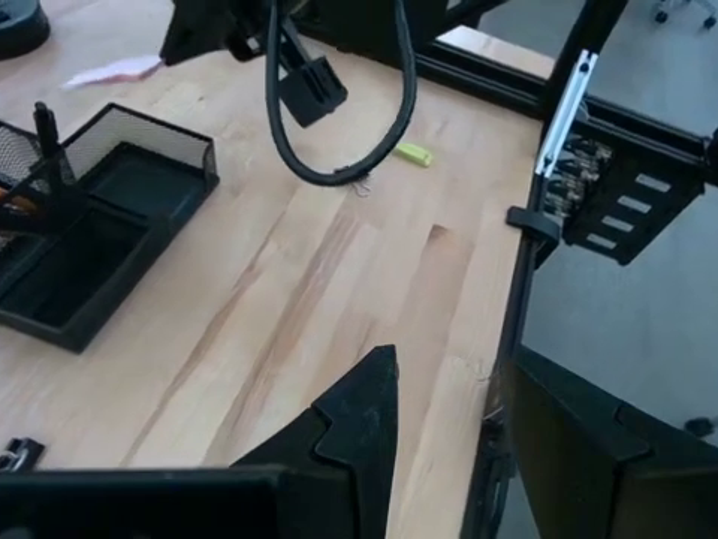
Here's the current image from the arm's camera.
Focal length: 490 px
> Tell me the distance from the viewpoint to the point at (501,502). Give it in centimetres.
33.5cm.
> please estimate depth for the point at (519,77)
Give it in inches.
25.9in.
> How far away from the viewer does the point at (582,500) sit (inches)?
2.6in.
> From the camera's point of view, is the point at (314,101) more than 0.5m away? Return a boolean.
False
